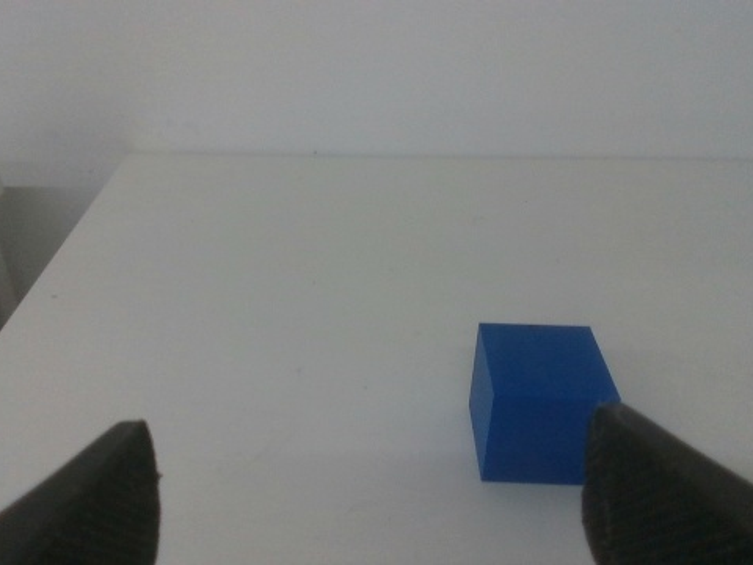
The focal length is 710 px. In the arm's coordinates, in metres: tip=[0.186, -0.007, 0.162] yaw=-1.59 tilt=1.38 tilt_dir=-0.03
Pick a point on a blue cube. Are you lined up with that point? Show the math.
Blue cube: at (538, 397)
Spot straight below the gripper: below the picture
Gap right in the picture ≈ 0.074 m
Gap up in the picture ≈ 0.130 m
Picture right, in the arm's axes = (cos(yaw), sin(yaw)) = (cos(-1.59), sin(-1.59)) = (-0.019, -1.000)
Picture up, in the arm's axes = (-sin(yaw), cos(yaw)) = (1.000, -0.019)
Move = gap right * picture right + gap up * picture up = 0.074 * (-0.019, -1.000) + 0.130 * (1.000, -0.019) = (0.129, -0.076) m
Goal = tip + move = (0.186, -0.007) + (0.129, -0.076) = (0.315, -0.083) m
Distance to move = sqrt(0.129^2 + (-0.076)^2) = 0.150 m
Lined up (within 0.02 m)? 0.150 >= 0.02, so no
